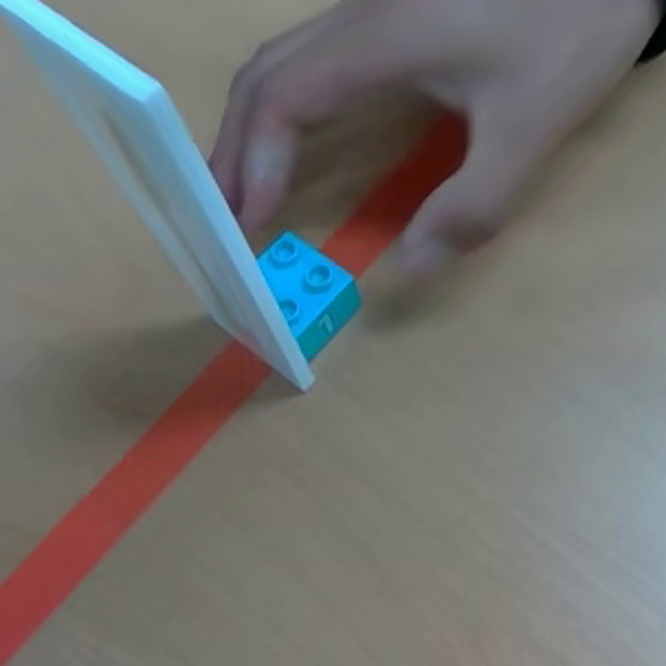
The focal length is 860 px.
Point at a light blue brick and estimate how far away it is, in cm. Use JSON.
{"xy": [319, 297], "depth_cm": 29.1}
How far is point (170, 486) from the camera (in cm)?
28.9
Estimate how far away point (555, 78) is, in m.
0.262
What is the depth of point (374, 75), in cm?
26.7
